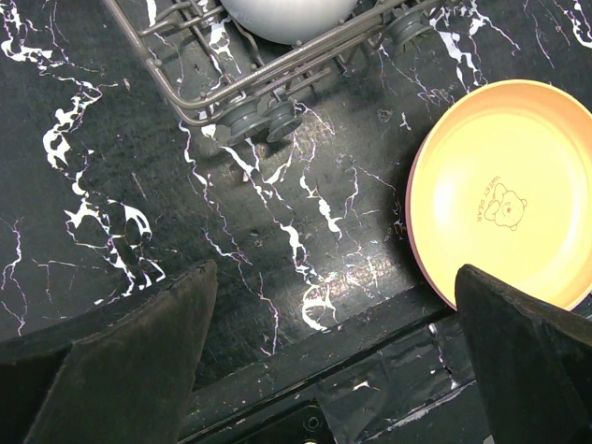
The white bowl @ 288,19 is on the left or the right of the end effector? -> left
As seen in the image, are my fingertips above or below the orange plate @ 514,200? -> below
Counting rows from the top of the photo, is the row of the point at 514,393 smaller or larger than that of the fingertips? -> larger
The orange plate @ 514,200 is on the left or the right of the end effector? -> right
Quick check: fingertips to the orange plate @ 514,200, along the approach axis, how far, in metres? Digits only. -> 0.156
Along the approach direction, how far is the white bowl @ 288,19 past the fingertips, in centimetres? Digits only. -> 20.5
